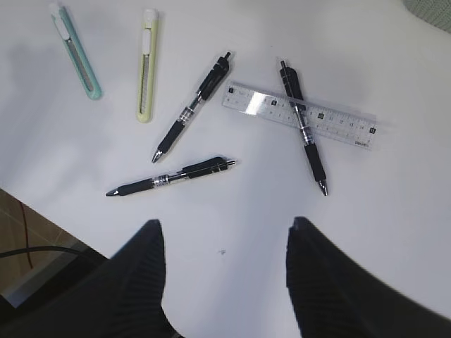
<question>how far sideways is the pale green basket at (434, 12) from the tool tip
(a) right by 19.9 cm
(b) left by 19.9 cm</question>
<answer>(a)</answer>
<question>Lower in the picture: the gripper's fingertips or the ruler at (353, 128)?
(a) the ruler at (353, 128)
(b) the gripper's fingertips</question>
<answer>(b)</answer>
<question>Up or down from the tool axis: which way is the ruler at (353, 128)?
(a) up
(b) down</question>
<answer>(b)</answer>
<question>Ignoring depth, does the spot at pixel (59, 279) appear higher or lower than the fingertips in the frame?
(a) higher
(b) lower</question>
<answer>(b)</answer>
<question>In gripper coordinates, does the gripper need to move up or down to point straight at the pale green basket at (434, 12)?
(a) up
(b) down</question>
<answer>(a)</answer>
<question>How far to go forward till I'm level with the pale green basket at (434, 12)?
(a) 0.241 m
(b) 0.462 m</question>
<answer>(a)</answer>
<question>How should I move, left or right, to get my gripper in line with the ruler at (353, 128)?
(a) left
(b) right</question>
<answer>(b)</answer>
